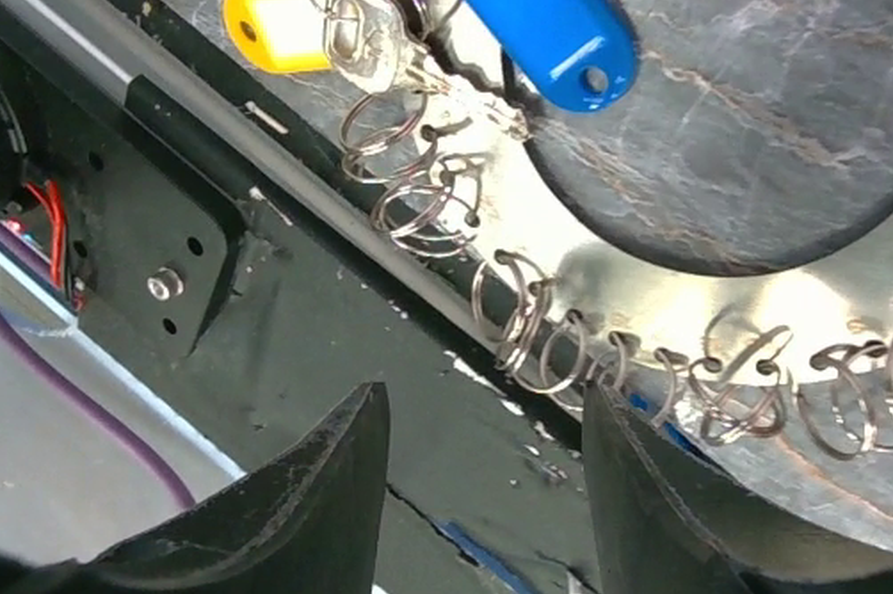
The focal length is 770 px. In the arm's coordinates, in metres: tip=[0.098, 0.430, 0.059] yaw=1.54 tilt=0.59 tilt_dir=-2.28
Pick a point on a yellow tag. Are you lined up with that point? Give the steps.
Yellow tag: pixel (274, 20)
Spot straight below the gripper: (574, 298)
Error right in the image ≈ -0.076 m
Error up in the image ≈ 0.060 m
Image right, in the arm's axes = (cos(yaw), sin(yaw)) = (cos(1.54), sin(1.54)) = (0.031, 1.000)
Image up, in the arm's axes = (-sin(yaw), cos(yaw)) = (-1.000, 0.031)
Move = error right · image right + error up · image up = -0.076 · (0.031, 1.000) + 0.060 · (-1.000, 0.031) = (-0.062, -0.074) m
Goal = tip + move = (0.098, 0.430) + (-0.062, -0.074) = (0.036, 0.356) m
Length of the move = √((-0.062)² + (-0.074)²) = 0.097 m
Lined up (within 0.02 m)? 0.097 ≥ 0.02, so no
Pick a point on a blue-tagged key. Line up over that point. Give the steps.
Blue-tagged key: pixel (543, 8)
Spot straight below the gripper: (574, 298)
Error right in the image ≈ -0.006 m
Error up in the image ≈ 0.067 m
Image right, in the arm's axes = (cos(yaw), sin(yaw)) = (cos(1.54), sin(1.54)) = (0.031, 1.000)
Image up, in the arm's axes = (-sin(yaw), cos(yaw)) = (-1.000, 0.031)
Move = error right · image right + error up · image up = -0.006 · (0.031, 1.000) + 0.067 · (-1.000, 0.031) = (-0.067, -0.004) m
Goal = tip + move = (0.098, 0.430) + (-0.067, -0.004) = (0.031, 0.426) m
Length of the move = √((-0.067)² + (-0.004)²) = 0.067 m
Lined up to begin with (within 0.02 m)? 0.067 ≥ 0.02, so no
